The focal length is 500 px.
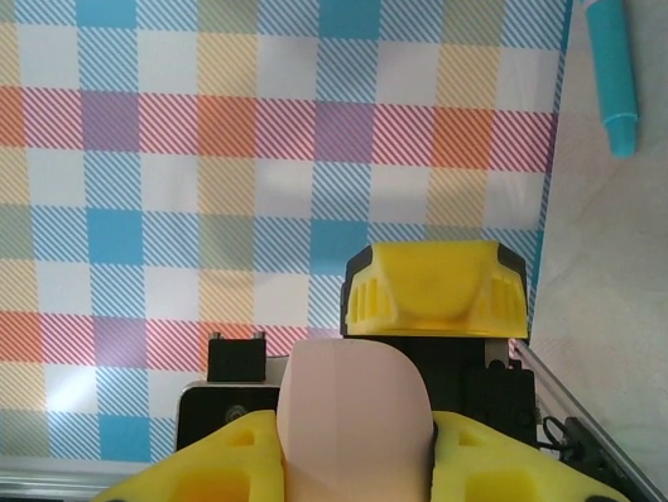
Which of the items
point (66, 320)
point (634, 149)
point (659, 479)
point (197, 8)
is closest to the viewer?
point (659, 479)

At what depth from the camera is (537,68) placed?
0.711m

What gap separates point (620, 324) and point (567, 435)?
15.7 cm

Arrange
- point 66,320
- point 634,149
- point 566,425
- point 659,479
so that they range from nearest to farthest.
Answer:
point 659,479 → point 634,149 → point 566,425 → point 66,320

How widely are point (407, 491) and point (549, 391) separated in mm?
649

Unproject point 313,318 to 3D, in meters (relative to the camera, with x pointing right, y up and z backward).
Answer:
(-0.032, -0.107, -0.792)

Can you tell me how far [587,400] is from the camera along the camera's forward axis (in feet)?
1.797

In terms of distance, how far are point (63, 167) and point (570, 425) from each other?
2.588ft

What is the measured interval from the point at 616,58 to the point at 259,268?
0.541 metres

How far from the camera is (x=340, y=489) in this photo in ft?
0.244

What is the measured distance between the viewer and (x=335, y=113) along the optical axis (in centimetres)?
73.2

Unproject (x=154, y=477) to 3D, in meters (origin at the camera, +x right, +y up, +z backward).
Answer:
(-0.025, -0.032, -0.070)

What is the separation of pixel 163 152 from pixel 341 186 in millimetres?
273

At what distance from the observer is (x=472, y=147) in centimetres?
73.4

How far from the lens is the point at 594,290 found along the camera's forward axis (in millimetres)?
548

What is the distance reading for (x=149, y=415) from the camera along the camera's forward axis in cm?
83.5

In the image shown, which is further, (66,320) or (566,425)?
(66,320)

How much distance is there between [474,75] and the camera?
716mm

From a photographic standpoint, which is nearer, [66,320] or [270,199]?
[270,199]

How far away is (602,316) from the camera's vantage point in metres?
0.526

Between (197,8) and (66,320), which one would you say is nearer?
(197,8)

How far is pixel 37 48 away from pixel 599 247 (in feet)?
2.651

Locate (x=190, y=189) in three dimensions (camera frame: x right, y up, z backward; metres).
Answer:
(-0.219, 0.094, -0.762)
